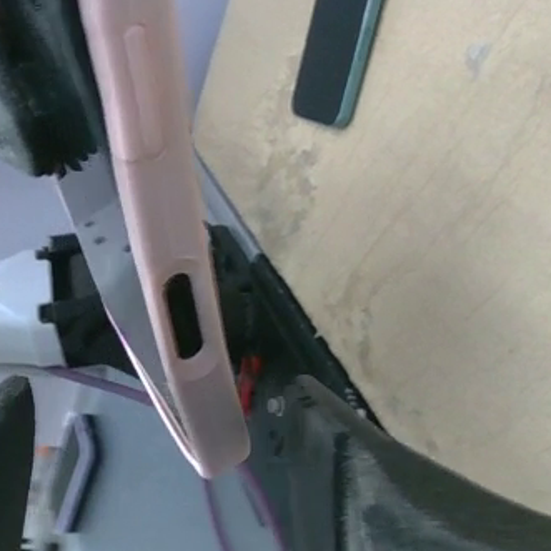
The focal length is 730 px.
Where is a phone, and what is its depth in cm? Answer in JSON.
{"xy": [338, 2], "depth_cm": 44.8}
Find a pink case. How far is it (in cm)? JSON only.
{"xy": [127, 10], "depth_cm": 8.7}
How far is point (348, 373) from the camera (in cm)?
42.2
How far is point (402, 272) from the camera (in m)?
0.39
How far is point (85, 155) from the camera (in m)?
0.14
